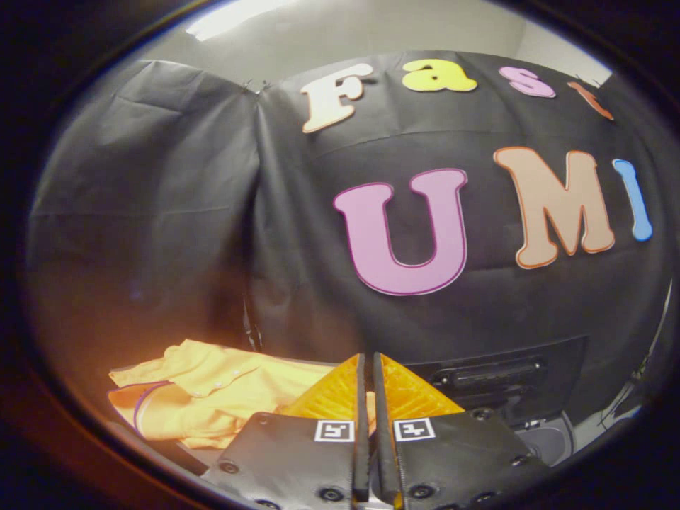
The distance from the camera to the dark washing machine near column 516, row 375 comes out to 21.3 cm.
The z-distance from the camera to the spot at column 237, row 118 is 60.5 cm.
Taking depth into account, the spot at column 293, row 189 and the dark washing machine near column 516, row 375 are 66.8 cm apart.
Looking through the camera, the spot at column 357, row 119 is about 52.0 cm away.
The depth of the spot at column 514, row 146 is 33.7 cm.
